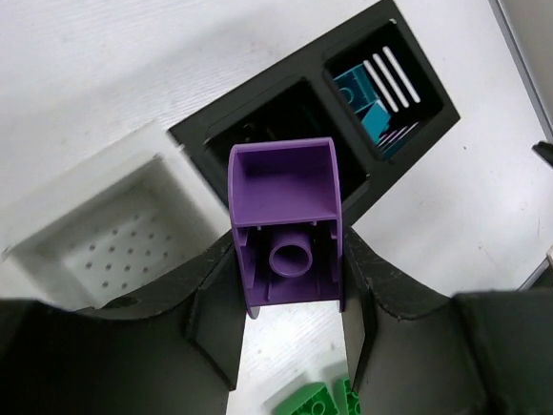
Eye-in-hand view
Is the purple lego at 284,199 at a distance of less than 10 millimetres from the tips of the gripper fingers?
no
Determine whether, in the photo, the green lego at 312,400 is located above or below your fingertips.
below
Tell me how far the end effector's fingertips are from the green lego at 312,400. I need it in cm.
23.9
